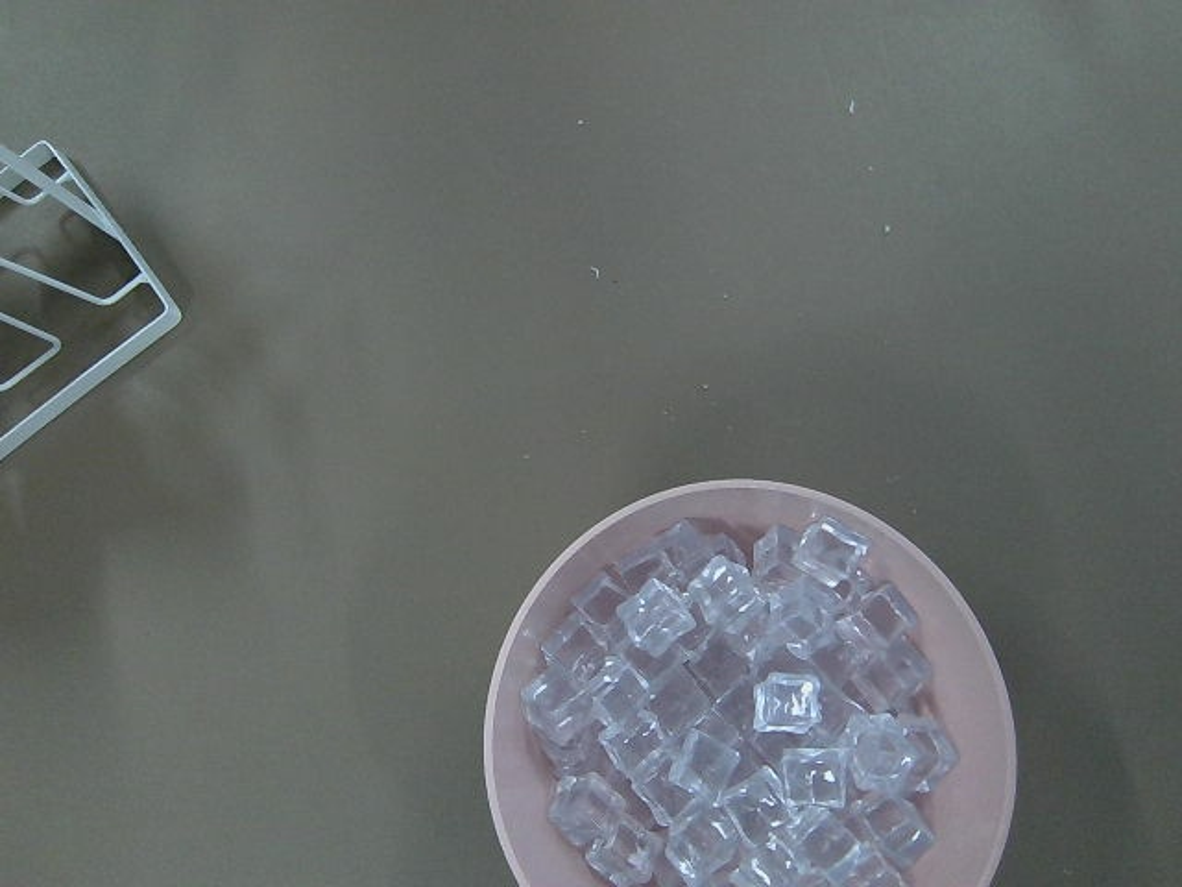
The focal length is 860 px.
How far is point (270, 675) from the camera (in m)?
0.430
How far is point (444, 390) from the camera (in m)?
0.449
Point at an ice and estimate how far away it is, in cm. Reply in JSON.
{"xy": [654, 618], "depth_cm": 36.2}
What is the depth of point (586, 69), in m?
0.474
